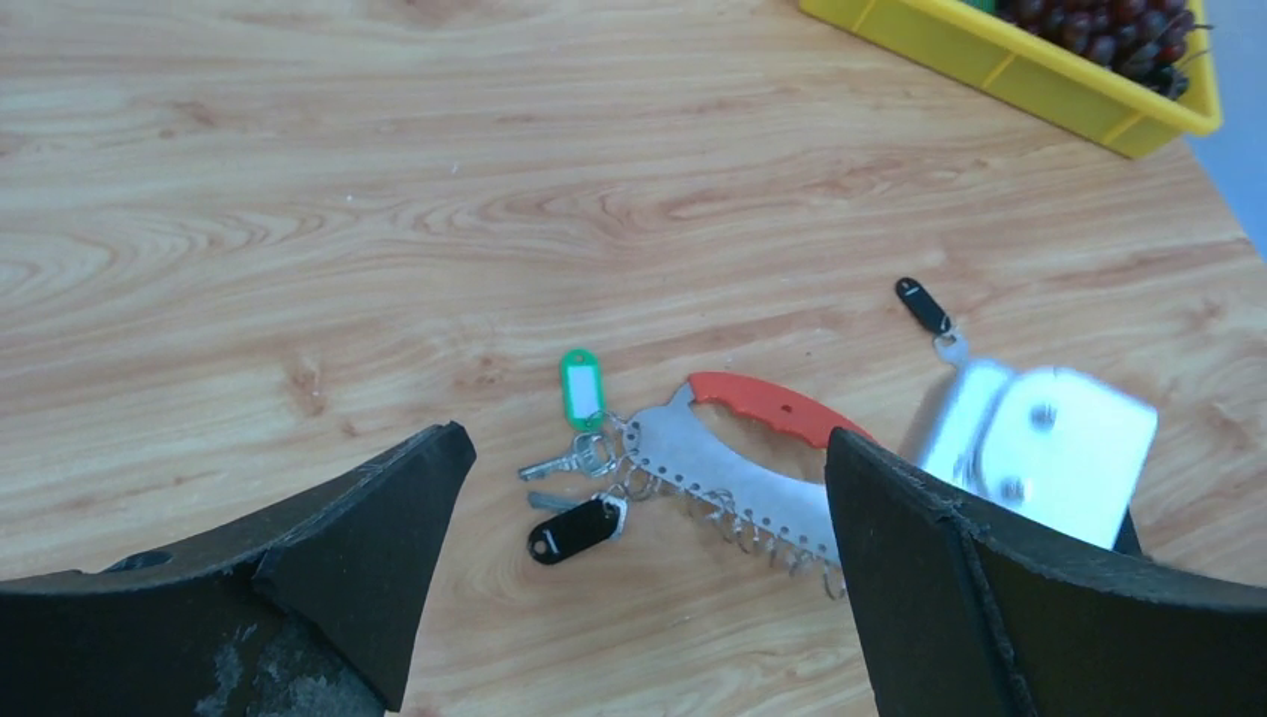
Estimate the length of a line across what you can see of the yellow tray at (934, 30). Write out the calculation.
True span ≈ 29.4 cm
Edge pixels: (870, 41), (1221, 116)
Span in the image = √((1221 − 870)² + (116 − 41)²) = 359 px
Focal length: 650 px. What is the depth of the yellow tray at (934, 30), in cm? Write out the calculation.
Depth = focal length × true span ÷ span in the image = 650 × 29.4 ÷ 359 = 53.2 cm
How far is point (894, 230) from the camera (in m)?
0.473
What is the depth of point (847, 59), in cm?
53.0
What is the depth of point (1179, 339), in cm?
51.1
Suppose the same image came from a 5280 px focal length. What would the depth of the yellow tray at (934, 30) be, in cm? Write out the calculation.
Depth = focal length × true span ÷ span in the image = 5280 × 29.4 ÷ 359 = 432.4 cm
